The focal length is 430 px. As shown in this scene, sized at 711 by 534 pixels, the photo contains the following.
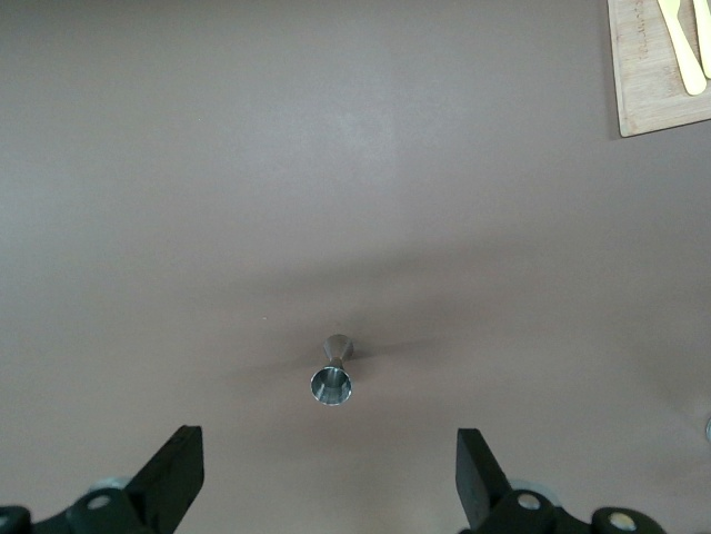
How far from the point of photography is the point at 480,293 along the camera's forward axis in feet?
1.924

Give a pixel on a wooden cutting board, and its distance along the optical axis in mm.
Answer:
(650, 89), 510 mm

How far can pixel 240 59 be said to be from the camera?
526mm

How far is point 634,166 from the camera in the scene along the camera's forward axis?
54.7cm

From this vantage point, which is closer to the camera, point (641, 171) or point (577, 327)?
point (641, 171)

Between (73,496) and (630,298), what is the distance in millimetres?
878

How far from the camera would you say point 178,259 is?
582mm

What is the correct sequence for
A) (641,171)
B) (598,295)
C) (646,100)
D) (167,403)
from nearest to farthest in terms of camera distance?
(646,100), (641,171), (598,295), (167,403)

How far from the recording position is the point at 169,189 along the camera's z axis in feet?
1.842

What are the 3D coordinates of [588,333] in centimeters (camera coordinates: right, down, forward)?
(31.9, 8.5, 59.6)

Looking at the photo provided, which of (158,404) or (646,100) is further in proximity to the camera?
(158,404)

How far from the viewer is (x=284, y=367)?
0.614m

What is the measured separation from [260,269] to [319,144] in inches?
7.22

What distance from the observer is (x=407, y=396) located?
621 millimetres

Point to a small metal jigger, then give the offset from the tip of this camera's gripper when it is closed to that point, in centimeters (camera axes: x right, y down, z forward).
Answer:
(332, 378), offset (-2.3, 7.0, 36.9)

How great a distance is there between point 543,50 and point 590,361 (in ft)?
1.369

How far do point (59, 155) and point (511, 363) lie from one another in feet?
2.194

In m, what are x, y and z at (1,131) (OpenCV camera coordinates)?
(-0.458, -0.179, 0.548)

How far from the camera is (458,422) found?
62.9 centimetres
